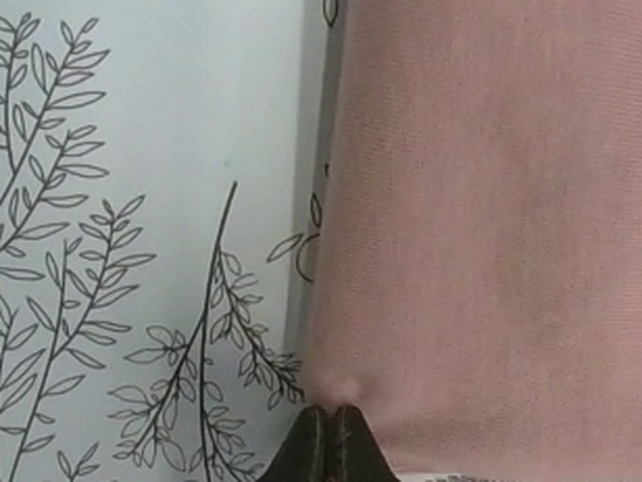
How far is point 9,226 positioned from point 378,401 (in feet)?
0.23

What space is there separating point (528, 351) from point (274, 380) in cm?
4.8

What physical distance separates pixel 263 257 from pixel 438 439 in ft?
0.16

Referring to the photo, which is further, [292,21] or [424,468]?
[424,468]

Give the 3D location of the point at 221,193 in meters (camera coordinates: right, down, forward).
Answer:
(-0.016, -0.008, 0.138)

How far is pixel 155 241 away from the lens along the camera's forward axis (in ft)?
0.45

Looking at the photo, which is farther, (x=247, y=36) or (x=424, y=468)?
(x=424, y=468)

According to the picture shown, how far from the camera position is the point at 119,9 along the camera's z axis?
5.05 inches

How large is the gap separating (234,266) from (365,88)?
0.04 meters

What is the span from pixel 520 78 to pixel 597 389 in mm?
62

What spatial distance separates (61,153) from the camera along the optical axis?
131mm

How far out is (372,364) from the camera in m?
0.15

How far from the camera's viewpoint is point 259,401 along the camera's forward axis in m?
0.15

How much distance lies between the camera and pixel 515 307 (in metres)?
0.15

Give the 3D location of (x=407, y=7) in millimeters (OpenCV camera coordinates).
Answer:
(14, -37, 135)

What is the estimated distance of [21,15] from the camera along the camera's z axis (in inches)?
4.94

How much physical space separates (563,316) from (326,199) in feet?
0.17

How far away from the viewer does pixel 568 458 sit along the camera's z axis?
16.0cm

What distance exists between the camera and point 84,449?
0.466ft

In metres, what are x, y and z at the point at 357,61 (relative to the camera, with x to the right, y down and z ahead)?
(0.006, -0.029, 0.135)
